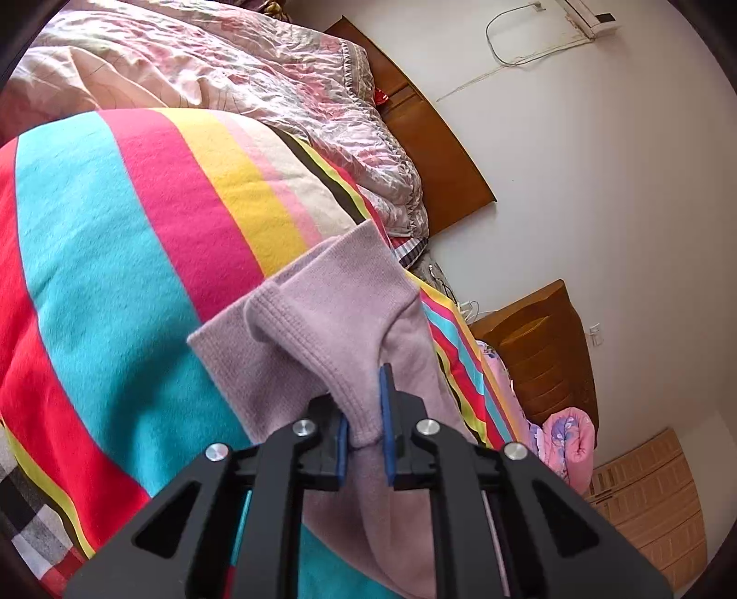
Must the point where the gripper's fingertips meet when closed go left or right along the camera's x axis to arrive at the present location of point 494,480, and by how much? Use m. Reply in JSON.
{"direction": "right", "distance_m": 0.036}

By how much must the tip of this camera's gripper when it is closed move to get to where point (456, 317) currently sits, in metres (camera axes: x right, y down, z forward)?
(0.173, -0.006, 0.408)

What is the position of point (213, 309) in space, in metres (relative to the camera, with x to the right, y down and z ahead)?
(-0.061, 0.003, 0.101)

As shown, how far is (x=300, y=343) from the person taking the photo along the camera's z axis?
92 millimetres

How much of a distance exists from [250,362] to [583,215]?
1840 millimetres

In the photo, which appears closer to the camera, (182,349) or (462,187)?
(182,349)

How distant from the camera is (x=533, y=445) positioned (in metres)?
1.423

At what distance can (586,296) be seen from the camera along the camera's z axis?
1.430m

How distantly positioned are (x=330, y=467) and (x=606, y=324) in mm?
2158

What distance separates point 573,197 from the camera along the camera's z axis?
1.248 m

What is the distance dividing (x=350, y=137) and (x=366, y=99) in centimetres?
38.8

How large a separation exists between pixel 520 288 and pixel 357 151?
1.220 metres

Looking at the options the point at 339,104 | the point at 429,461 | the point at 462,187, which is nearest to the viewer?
the point at 429,461

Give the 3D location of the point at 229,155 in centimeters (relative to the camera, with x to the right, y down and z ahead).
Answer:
(-9.1, -9.8, 15.3)

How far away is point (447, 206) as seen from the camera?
1470 millimetres

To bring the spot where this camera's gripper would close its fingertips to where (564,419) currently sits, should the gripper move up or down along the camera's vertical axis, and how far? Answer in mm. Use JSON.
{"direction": "down", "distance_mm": 765}

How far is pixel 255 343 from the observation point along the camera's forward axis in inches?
3.88

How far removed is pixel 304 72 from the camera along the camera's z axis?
0.916m

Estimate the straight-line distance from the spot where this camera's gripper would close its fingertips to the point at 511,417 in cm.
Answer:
67.9

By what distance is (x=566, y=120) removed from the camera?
1072 mm

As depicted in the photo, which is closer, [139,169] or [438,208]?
[139,169]

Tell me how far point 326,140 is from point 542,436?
2044 millimetres

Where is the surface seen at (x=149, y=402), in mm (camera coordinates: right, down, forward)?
(-78, 36, 75)

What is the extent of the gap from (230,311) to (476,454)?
9.5cm

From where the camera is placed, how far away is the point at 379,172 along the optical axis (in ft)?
3.305

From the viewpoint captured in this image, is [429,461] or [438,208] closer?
[429,461]

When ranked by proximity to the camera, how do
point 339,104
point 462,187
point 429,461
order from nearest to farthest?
1. point 429,461
2. point 339,104
3. point 462,187
